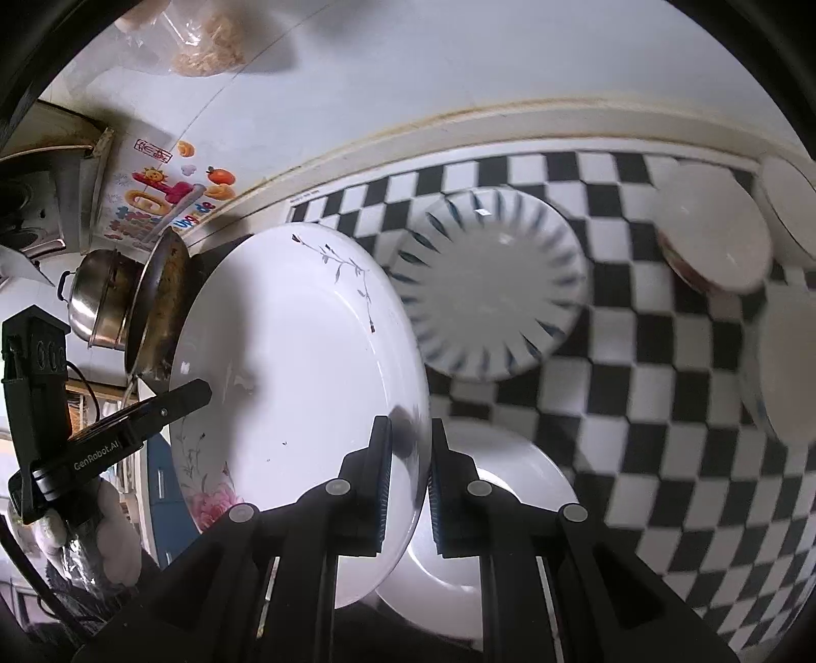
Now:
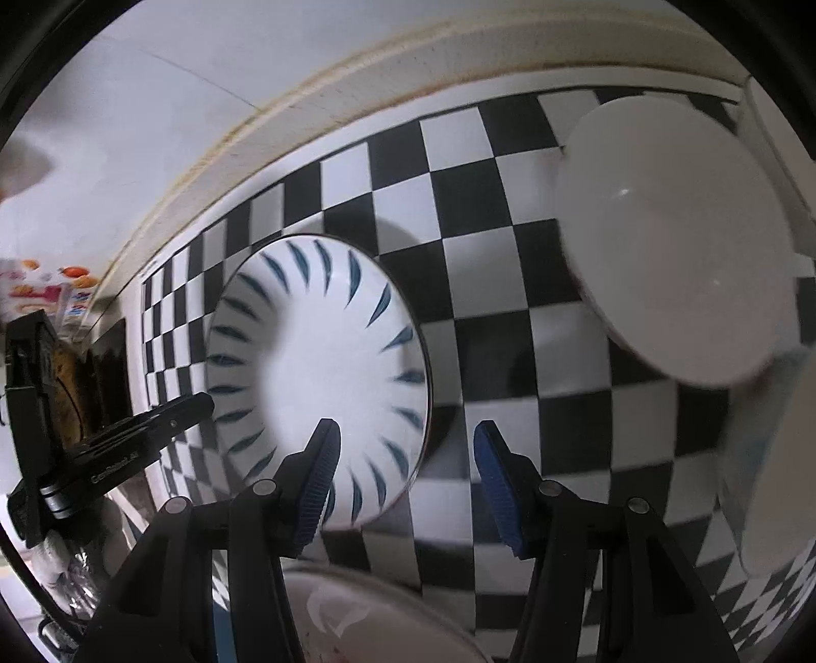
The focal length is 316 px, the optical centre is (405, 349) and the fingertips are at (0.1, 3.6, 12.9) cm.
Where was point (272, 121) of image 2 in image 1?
[483, 119]
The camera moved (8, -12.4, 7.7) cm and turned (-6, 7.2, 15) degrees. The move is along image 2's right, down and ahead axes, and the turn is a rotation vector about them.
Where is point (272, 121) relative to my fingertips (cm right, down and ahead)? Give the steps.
Same point in image 1: (483, 119)
Lens distortion: too large to triangulate
Depth by eye: about 17.2 cm
Right of the camera: about -9.8 cm
Down from the camera: about -16.8 cm
Offset = (right, down, depth) - fingertips = (-9.8, -16.8, 17.2) - (0.1, 3.6, 12.9) = (-9.9, -20.4, 4.3) cm
Would closing now pinch that exact spot? no
